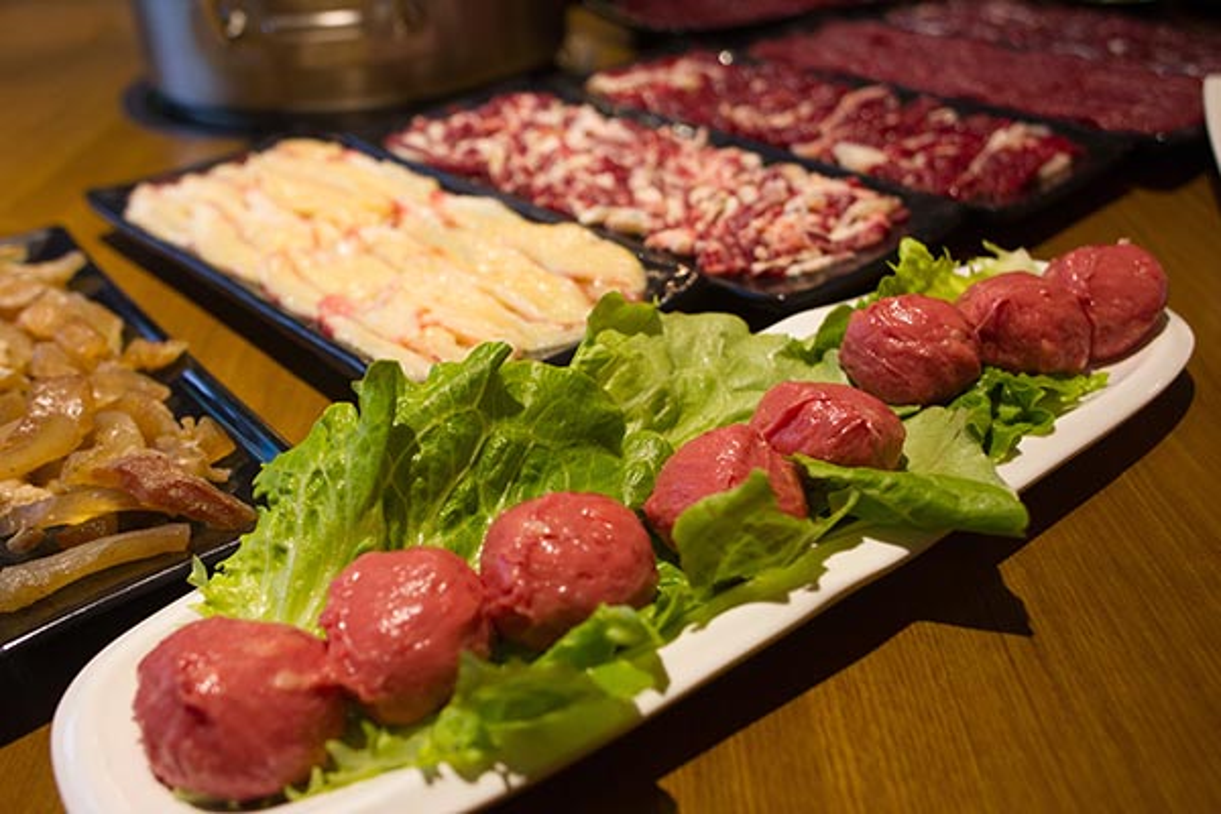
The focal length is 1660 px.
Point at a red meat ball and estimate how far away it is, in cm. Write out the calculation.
Pixel: (237, 707)
Opposite edges: (135, 715), (344, 699)
Apparent span = √((344 − 135)² + (715 − 699)²) = 210 px
Real span ≈ 5.3 cm
Depth = focal length × real span ÷ apparent span = 1660 × 5.3 ÷ 210 = 41.9 cm
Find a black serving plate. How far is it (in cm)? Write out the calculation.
Pixel: (308, 330)
Opposite edges: (94, 208), (692, 287)
Apparent span = √((692 − 94)² + (287 − 208)²) = 603 px
Real span ≈ 22.6 cm
Depth = focal length × real span ÷ apparent span = 1660 × 22.6 ÷ 603 = 62.2 cm
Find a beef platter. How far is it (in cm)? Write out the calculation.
Pixel: (674, 192)
Opposite edges: (393, 131), (943, 233)
Apparent span = √((943 − 393)² + (233 − 131)²) = 559 px
Real span ≈ 23.4 cm
Depth = focal length × real span ÷ apparent span = 1660 × 23.4 ÷ 559 = 69.5 cm
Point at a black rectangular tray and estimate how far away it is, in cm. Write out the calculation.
Pixel: (737, 289)
Opposite edges: (387, 127), (945, 237)
Apparent span = √((945 − 387)² + (237 − 127)²) = 569 px
Real span ≈ 21.4 cm
Depth = focal length × real span ÷ apparent span = 1660 × 21.4 ÷ 569 = 62.4 cm
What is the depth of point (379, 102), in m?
0.845
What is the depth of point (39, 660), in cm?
47.9
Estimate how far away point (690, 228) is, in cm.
66.6
